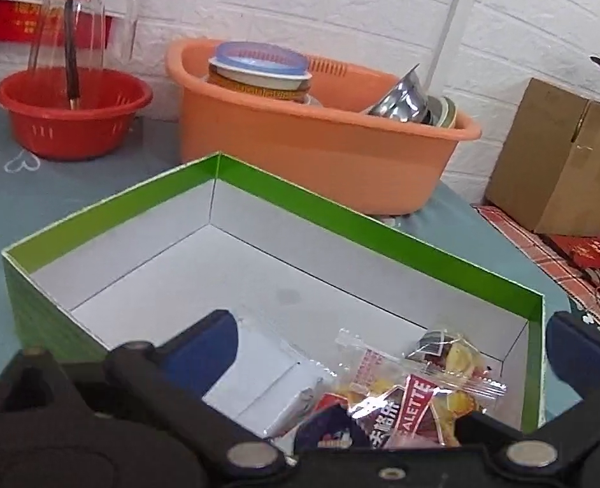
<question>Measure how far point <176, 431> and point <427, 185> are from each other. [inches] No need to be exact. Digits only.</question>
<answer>18</answer>
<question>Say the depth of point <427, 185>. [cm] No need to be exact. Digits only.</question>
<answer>49</answer>
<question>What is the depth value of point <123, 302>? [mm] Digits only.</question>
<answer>307</answer>
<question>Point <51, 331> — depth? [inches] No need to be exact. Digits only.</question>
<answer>8</answer>
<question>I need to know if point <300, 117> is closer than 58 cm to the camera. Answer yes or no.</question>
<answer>Yes.</answer>
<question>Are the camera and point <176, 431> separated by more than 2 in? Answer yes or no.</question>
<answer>Yes.</answer>
